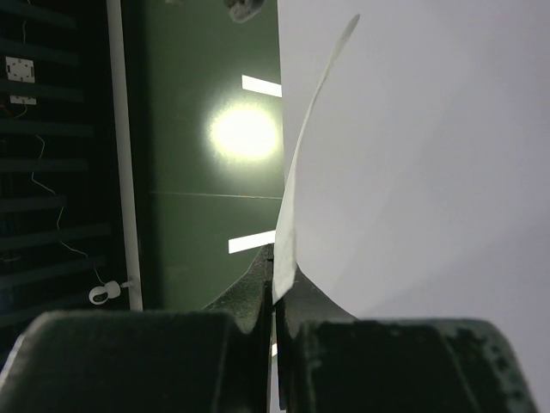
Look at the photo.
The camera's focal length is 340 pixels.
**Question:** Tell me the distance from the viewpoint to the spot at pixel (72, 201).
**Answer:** approx. 2.77 m

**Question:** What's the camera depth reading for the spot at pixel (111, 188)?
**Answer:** approx. 2.88 m

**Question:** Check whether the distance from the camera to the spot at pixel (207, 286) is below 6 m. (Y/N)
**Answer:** Y

